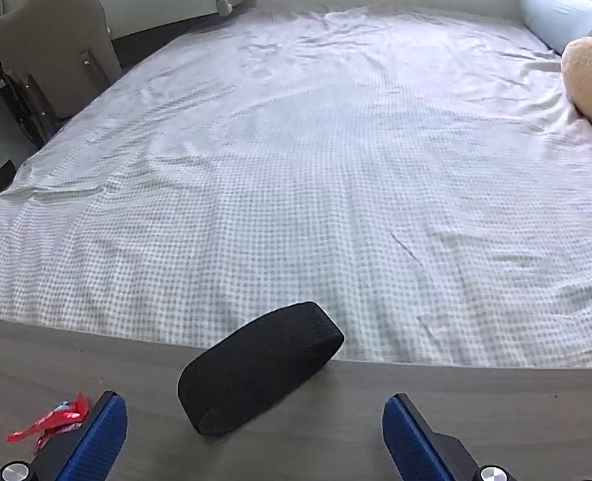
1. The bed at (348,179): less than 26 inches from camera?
yes
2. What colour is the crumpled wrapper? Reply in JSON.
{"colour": "red"}
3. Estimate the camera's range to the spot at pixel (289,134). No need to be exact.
20 inches.
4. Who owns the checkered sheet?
The photo can't show who owns it.
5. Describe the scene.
A black fabric band sits on a grey wood-look surface, with a crumpled red wrapper to the left and two blue and black gripper fingers at the bottom edge. Behind it is a wide area covered by a pale checkered sheet. Part of a chair is visible at the upper left, and something fuzzy and tan is at the right edge.
